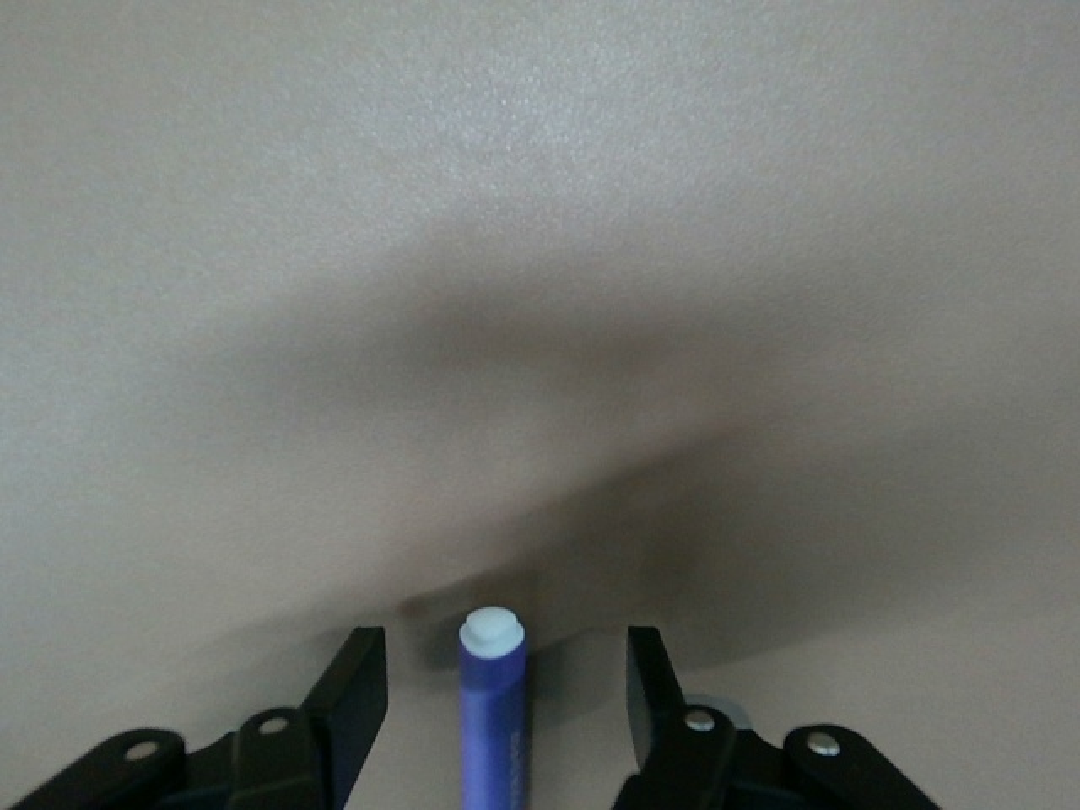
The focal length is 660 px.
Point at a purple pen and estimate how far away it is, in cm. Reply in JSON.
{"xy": [493, 711], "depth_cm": 14.5}
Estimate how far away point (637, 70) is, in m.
0.123
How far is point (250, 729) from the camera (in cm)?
11.2
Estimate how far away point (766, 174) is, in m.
0.128
